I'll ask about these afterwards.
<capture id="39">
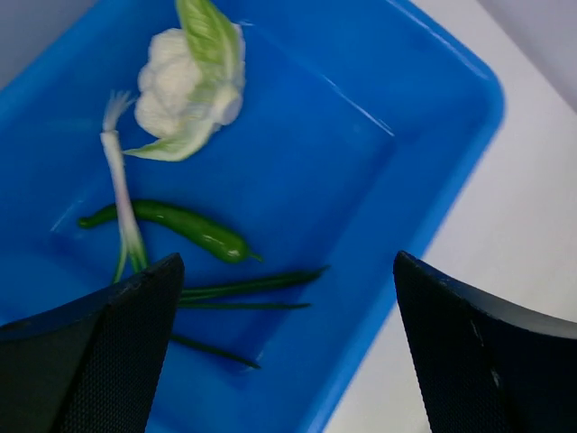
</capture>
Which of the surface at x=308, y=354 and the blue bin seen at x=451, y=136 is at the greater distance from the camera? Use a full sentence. Between the surface at x=308, y=354 and the blue bin seen at x=451, y=136, the more distant from the lens is the blue bin seen at x=451, y=136.
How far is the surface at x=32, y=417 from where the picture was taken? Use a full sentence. Seen from the camera, the surface at x=32, y=417 lies at a depth of 68 millimetres.
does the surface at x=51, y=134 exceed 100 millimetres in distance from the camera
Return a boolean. true
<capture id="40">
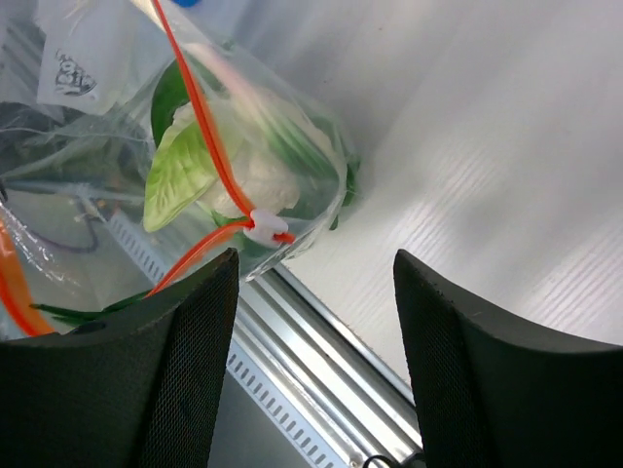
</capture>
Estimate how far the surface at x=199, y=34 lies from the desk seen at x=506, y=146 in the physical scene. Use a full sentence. Going straight from the desk seen at x=506, y=146 to the surface at x=199, y=34 covers 238 millimetres.
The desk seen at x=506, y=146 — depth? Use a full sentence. Seen from the camera, the desk seen at x=506, y=146 lies at a depth of 303 millimetres.
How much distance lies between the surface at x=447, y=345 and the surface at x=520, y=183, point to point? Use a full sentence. The real-world distance between the surface at x=447, y=345 and the surface at x=520, y=183 is approximately 244 millimetres.
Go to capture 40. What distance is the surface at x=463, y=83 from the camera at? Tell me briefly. The surface at x=463, y=83 is at a depth of 315 millimetres.
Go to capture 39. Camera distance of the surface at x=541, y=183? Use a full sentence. Seen from the camera, the surface at x=541, y=183 lies at a depth of 452 millimetres.
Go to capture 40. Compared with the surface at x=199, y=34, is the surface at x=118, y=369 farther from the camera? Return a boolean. false
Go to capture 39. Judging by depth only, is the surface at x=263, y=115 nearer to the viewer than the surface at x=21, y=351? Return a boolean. false
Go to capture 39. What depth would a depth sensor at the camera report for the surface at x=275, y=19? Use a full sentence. Seen from the camera, the surface at x=275, y=19 lies at a depth of 386 millimetres.
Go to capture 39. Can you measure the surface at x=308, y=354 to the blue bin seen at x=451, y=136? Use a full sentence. The surface at x=308, y=354 and the blue bin seen at x=451, y=136 sit about 239 millimetres from each other.
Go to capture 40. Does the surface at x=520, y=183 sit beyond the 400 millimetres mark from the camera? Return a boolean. false
